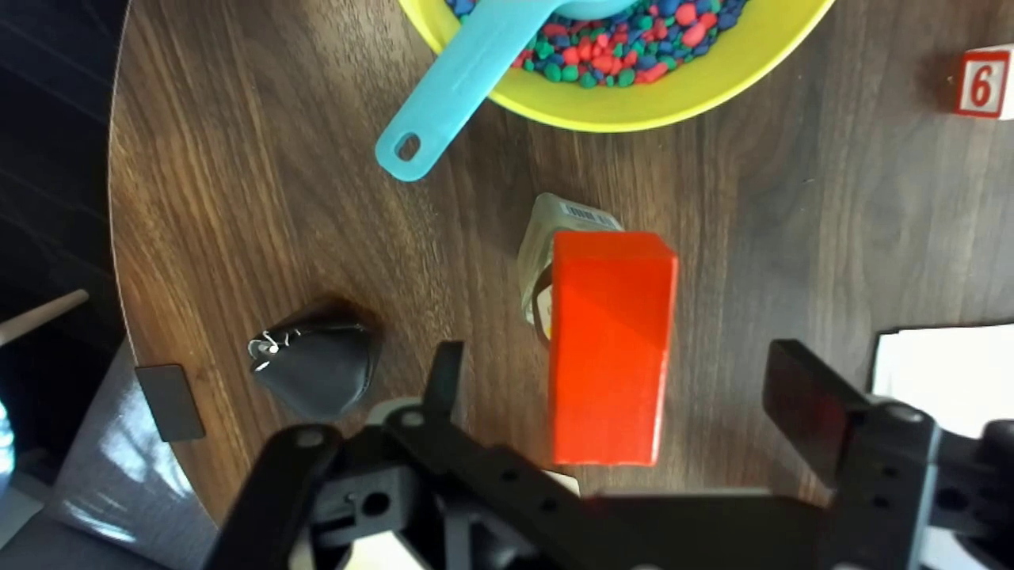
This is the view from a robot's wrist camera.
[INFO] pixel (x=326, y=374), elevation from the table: 4.8 centimeters
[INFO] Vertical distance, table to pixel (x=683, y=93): 6.4 centimeters
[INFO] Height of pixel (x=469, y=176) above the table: 0.0 centimeters
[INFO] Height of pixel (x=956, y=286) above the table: 0.0 centimeters
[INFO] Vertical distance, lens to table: 29.9 centimeters
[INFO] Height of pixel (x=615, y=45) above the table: 4.5 centimeters
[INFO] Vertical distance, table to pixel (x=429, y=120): 8.6 centimeters
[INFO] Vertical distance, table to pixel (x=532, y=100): 6.6 centimeters
